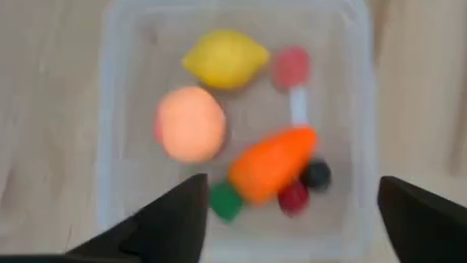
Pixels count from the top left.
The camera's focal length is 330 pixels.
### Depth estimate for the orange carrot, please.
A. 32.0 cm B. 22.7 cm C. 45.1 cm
B.

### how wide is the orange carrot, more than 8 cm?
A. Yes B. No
B.

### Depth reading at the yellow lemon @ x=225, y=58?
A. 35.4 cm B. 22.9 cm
B.

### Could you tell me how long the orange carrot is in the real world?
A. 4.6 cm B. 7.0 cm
B.

